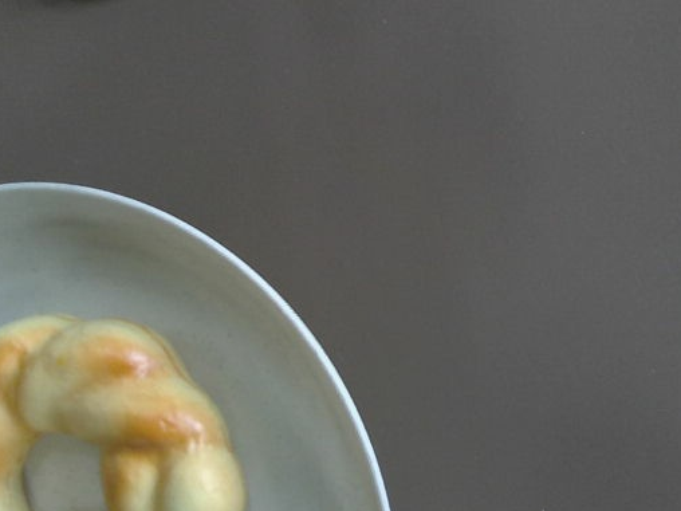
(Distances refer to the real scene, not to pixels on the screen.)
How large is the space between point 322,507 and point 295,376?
0.04 meters

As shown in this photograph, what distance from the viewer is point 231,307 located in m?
0.20

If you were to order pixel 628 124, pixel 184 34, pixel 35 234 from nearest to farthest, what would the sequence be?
pixel 35 234, pixel 628 124, pixel 184 34

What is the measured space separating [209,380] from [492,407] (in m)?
0.18

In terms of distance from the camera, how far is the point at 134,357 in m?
0.19

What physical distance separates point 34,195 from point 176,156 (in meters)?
0.20

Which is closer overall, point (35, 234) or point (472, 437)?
point (35, 234)

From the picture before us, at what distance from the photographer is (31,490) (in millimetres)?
207

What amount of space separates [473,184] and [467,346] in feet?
0.29

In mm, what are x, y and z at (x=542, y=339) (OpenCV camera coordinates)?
(106, 44, 327)

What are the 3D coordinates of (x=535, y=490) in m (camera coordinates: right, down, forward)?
(0.102, 0.122, 0.328)

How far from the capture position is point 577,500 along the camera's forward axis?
0.32m

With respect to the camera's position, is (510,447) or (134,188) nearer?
(510,447)

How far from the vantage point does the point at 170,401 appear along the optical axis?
0.19m

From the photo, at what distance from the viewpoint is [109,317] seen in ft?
0.67

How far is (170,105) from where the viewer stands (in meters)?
0.38

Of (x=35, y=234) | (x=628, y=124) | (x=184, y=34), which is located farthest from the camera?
(x=184, y=34)

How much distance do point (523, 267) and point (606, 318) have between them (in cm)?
4.8

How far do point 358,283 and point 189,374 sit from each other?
15.9cm

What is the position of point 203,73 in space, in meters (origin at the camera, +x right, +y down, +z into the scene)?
(-0.083, -0.111, 0.372)

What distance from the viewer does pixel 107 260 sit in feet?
0.66

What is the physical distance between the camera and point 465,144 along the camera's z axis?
0.34 metres
